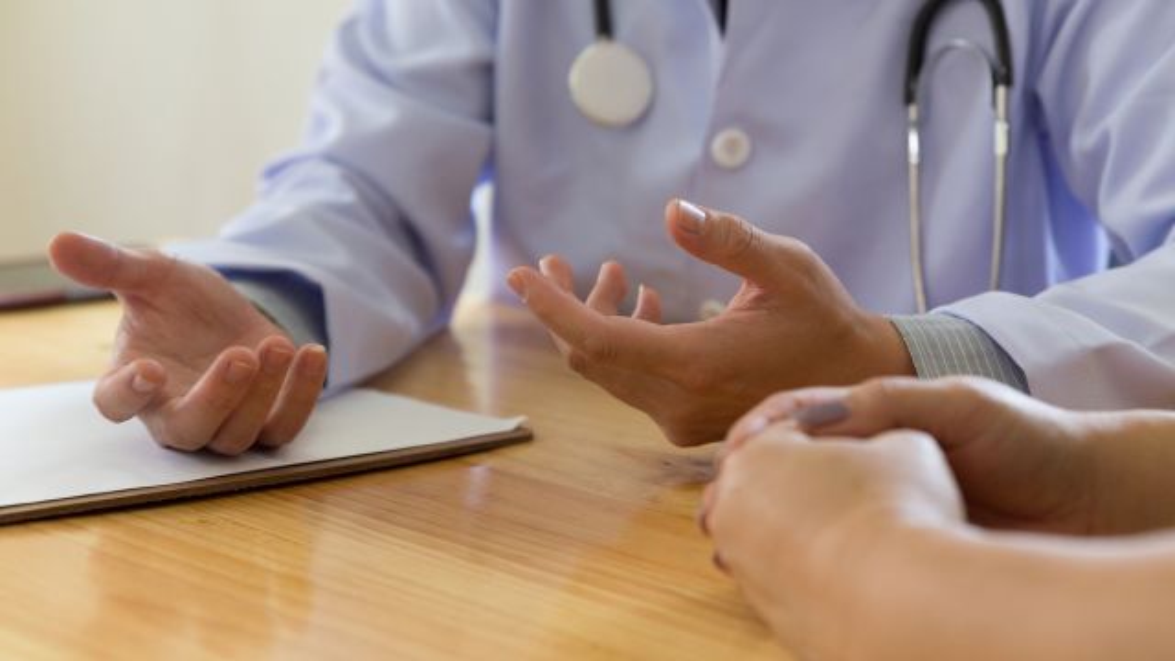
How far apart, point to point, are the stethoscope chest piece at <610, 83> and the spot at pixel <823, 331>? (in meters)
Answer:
0.345 m
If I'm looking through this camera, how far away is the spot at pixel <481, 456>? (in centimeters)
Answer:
The spot at pixel <481, 456> sits about 85.3 cm away.
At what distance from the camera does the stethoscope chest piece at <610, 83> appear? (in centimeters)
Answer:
Close to 112.6 cm.
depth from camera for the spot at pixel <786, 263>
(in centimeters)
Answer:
The camera is 79.2 cm from the spot at pixel <786, 263>.
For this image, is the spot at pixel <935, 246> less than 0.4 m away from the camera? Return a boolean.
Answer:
False
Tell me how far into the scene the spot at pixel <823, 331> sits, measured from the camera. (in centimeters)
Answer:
About 81.3 cm.
